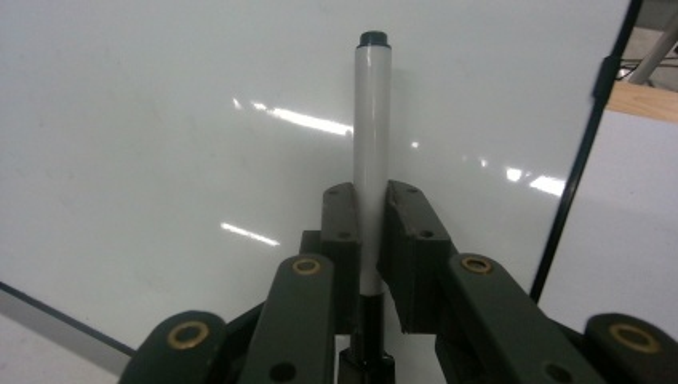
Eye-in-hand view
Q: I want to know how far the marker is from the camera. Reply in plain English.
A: It's 9.2 cm away.
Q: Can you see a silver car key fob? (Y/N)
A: N.
